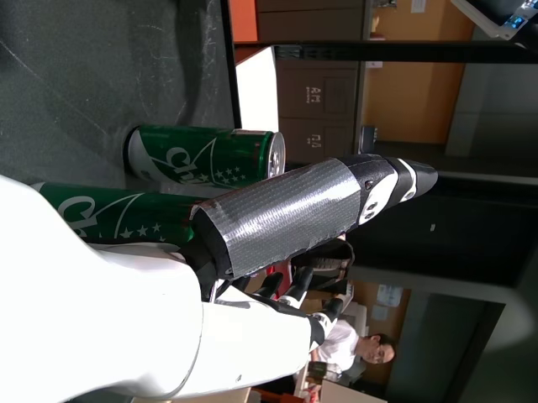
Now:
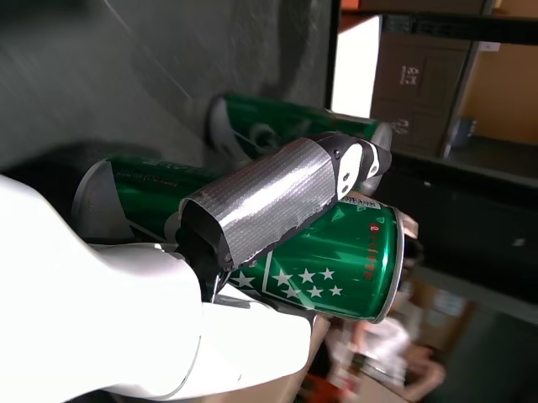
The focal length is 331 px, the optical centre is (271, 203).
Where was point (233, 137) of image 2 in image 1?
[151, 162]
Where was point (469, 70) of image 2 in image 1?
[362, 85]
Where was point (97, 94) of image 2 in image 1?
[14, 137]
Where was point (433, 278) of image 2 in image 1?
[370, 275]
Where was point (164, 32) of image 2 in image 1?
[72, 77]
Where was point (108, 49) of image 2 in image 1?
[19, 96]
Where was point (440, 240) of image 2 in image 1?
[368, 239]
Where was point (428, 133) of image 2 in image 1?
[339, 143]
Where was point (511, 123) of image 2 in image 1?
[405, 126]
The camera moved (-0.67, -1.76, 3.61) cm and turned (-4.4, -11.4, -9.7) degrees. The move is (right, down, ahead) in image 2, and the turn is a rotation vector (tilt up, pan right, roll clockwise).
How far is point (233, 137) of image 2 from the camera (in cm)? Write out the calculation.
Same point in image 1: (151, 162)
Lens distortion: small
With the camera's turn undone = (151, 162) rotated by (4.4, 11.4, 9.7) degrees = (230, 125)
Disparity in y = 125 − 137 = -12 px
Pixels from centre = 125 − 203 = -78 px
Depth = (focal length × move down − pixels from centre × move ahead) / disparity = (331 × (-1.76) − (-78) × 3.61) / (-12) = (-582.56 − (-281.58)) / (-12) = -300.98 / (-12) = 25.1 cm
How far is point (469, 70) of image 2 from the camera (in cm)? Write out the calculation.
Same point in image 1: (362, 85)
Lens distortion: small
With the camera's turn undone = (362, 85) rotated by (4.4, 11.4, 9.7) degrees = (466, 69)
Disparity in x = 466 − 469 = -3 px, too small to triangulate
Depth ≈ 202.9 cm
